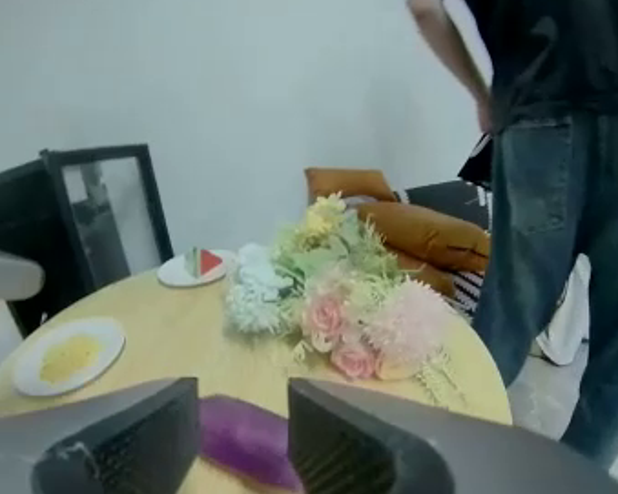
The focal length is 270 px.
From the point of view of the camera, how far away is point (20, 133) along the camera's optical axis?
0.69 m

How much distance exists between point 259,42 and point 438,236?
0.99 metres

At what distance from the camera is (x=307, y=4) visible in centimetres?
99.0

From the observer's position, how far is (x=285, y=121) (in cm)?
110.1

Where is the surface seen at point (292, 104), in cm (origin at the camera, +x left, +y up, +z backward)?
(4.9, 59.6, -109.2)

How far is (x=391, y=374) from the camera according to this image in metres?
0.23

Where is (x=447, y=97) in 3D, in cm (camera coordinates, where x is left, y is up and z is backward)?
(-76.3, 77.1, -135.4)

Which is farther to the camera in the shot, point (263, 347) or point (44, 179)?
point (44, 179)

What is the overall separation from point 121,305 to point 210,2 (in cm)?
119.9

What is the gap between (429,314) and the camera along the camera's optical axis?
0.719 ft

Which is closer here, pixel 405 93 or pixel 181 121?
pixel 181 121

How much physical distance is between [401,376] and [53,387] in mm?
342

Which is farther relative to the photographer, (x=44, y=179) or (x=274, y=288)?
(x=44, y=179)

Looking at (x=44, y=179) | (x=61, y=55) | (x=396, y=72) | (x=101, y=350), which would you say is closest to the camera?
(x=101, y=350)

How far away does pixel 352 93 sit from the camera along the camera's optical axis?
1.17 metres

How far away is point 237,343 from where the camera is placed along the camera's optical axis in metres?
0.29

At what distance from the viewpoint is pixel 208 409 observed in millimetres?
162

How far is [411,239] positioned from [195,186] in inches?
32.59

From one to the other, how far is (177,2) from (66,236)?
3.314ft

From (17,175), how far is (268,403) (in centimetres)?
93.9

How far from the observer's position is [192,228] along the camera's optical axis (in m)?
1.09

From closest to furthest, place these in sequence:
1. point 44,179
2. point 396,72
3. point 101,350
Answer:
point 101,350, point 44,179, point 396,72

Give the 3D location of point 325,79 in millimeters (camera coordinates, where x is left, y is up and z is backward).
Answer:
(-98, 721, -1111)
